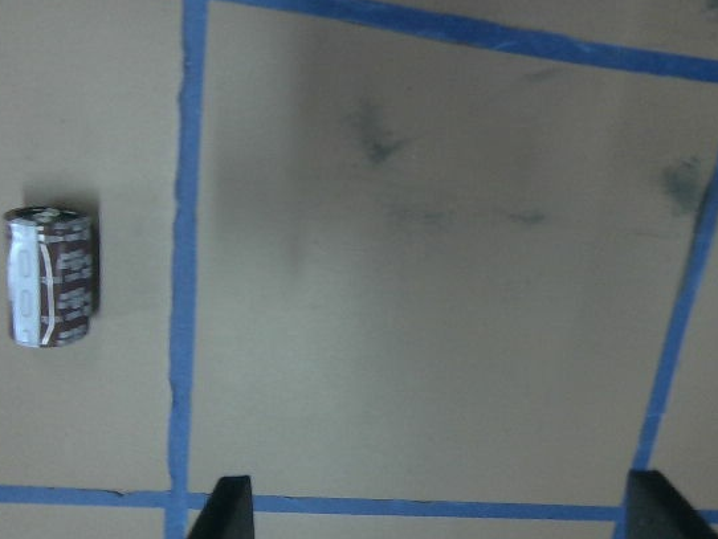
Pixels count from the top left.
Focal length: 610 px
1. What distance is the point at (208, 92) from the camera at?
Roughly 251 millimeters.
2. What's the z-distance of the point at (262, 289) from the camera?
Roughly 278 millimeters.
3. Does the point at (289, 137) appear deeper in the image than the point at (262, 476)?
No.
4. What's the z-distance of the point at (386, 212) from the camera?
Roughly 272 millimeters.
